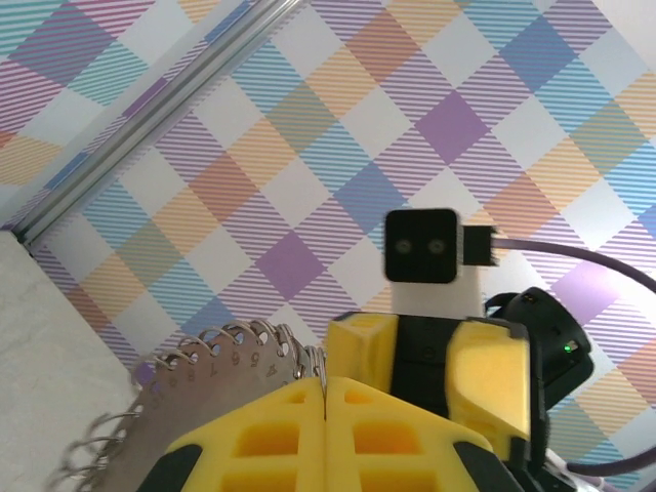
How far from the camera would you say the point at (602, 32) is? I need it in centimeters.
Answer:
about 63.3 centimeters
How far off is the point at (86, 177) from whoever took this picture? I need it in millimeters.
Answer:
about 667 millimeters
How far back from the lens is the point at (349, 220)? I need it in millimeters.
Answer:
about 679 millimeters
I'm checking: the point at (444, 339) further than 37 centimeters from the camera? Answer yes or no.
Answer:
no
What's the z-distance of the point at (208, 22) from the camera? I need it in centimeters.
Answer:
about 59.1 centimeters
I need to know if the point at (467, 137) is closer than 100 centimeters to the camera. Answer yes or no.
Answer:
yes
